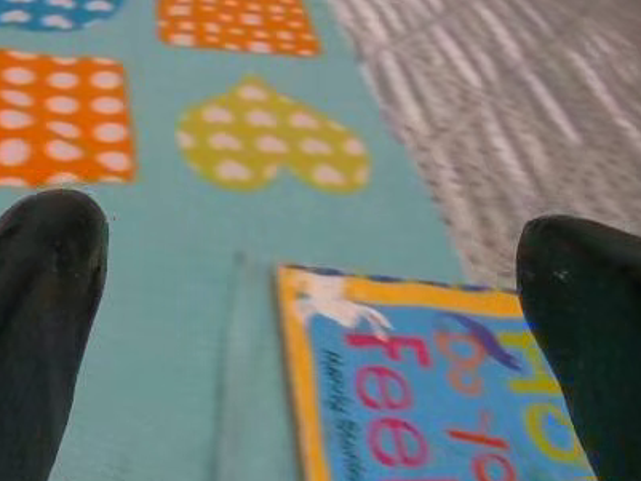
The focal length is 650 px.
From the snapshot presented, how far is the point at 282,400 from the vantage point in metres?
0.28

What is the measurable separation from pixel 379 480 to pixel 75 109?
0.903 feet

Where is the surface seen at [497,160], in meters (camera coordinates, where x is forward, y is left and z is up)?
(0.489, -0.132, 0.060)

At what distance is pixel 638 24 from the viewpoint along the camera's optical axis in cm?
79.3

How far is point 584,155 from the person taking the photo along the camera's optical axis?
0.53 meters

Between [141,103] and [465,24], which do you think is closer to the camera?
[141,103]

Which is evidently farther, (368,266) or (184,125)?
(184,125)

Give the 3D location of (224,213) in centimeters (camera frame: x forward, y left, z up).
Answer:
(35.9, 5.3, 1.5)

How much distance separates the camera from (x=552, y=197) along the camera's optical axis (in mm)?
476

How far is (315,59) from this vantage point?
513mm

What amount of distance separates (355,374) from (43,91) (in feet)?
0.85

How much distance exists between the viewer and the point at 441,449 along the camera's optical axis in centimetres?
28.9

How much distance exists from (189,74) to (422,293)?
0.750 feet

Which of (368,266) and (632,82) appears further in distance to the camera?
(632,82)

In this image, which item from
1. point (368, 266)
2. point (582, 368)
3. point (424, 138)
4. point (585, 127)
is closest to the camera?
point (582, 368)

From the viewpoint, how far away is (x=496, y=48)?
62.6cm

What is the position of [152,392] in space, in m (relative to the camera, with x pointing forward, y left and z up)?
(0.269, 0.069, -0.063)

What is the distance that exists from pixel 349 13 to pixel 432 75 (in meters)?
0.11

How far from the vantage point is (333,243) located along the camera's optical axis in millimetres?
369

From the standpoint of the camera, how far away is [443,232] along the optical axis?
407mm

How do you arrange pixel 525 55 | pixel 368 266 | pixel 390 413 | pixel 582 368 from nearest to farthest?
pixel 582 368 < pixel 390 413 < pixel 368 266 < pixel 525 55

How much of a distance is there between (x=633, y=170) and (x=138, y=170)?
39.7 cm

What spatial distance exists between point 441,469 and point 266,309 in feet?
0.34
